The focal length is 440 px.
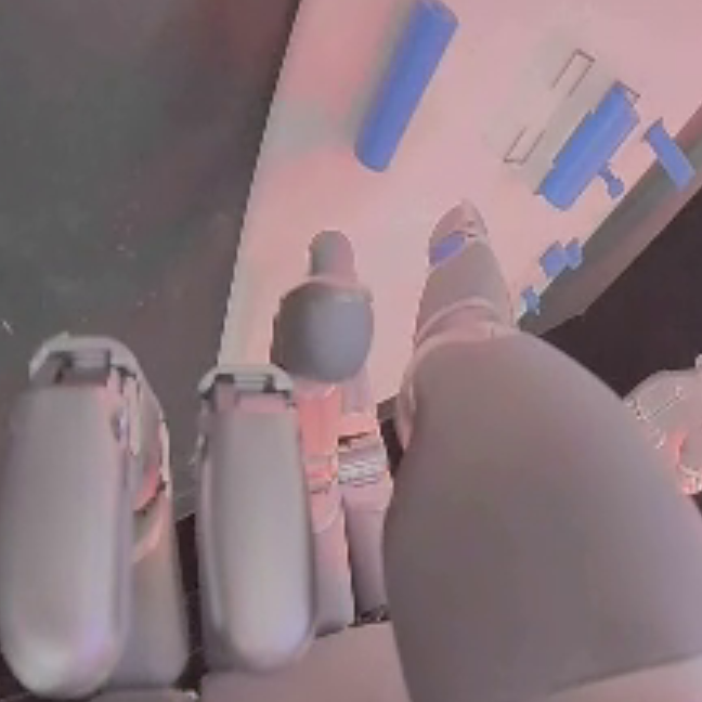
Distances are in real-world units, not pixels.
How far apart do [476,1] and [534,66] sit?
0.049 m

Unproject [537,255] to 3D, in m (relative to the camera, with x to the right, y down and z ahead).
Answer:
(0.151, -0.064, 0.330)

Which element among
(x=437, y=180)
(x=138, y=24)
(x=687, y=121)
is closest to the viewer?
(x=138, y=24)

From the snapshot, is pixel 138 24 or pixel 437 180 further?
pixel 437 180

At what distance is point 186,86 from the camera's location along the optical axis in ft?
0.362

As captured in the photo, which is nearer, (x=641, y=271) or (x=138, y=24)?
(x=138, y=24)

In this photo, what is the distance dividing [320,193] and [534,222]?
0.181 m

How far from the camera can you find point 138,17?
0.089 meters

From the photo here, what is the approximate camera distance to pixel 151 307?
0.168m

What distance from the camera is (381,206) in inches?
7.39

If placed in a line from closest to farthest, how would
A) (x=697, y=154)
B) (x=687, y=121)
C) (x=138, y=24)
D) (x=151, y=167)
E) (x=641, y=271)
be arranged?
(x=138, y=24) → (x=151, y=167) → (x=687, y=121) → (x=697, y=154) → (x=641, y=271)

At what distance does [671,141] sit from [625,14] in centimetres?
12.7

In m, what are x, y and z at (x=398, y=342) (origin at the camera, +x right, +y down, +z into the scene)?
(0.034, -0.005, 0.312)

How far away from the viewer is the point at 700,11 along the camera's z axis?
6.81 inches

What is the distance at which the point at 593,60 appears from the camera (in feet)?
0.543

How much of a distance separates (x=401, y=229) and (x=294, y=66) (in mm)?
101

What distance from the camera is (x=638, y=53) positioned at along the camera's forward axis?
0.592ft

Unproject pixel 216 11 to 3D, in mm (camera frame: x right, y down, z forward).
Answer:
(-37, -69, 99)

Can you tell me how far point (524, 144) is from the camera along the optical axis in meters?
0.187

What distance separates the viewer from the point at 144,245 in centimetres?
14.4

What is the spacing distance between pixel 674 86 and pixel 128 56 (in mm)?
320

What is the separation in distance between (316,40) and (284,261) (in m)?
0.083

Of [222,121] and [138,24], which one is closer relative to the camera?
[138,24]
